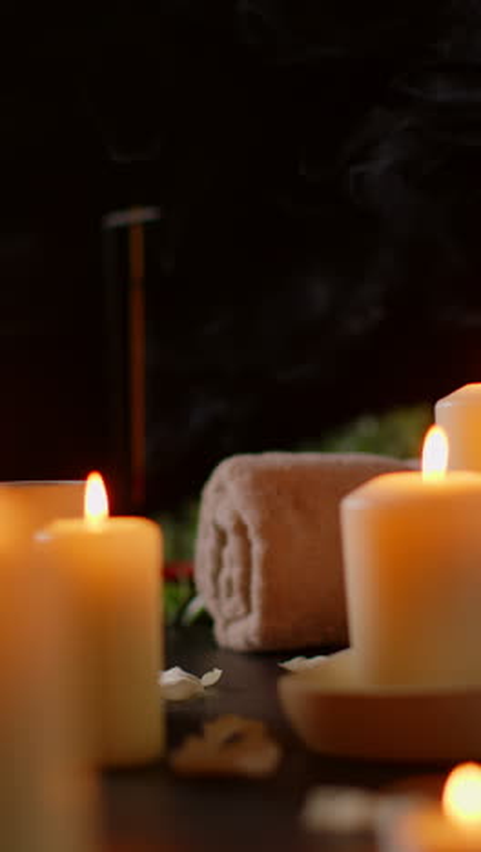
Input: Which object, the dried petal on table located at 228,750 or the candle flame located at 436,454, has the longer longest side?
[a] the dried petal on table [b] the candle flame
Output: [a]
Input: Check which of the rolled white towel and the lit candle located at 113,623 is farther from the camera.
[a] the lit candle [b] the rolled white towel
Output: [b]
Input: Let me check the distance from the dried petal on table located at 228,750 to the scattered white petal located at 184,683.
[a] 13.8 cm [b] 29.1 cm [c] 61.4 cm [d] 129.7 cm
Output: [a]
Input: What is the true length of the lit candle located at 113,623, not its size in pixels?
[a] 11.6 cm [b] 18.2 cm [c] 7.4 cm
Output: [a]
